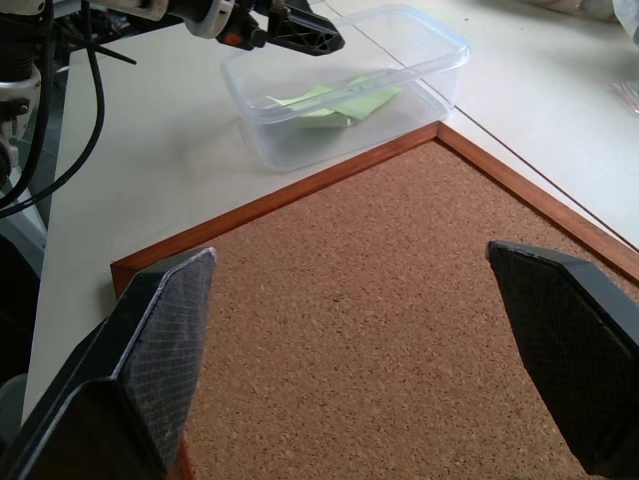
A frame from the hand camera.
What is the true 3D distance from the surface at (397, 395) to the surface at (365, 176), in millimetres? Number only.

179

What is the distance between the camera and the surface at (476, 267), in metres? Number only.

0.249

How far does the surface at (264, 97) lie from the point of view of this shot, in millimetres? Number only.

419

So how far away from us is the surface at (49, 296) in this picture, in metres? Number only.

0.275

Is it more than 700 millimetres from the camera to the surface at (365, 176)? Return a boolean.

false

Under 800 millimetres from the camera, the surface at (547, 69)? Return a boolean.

true

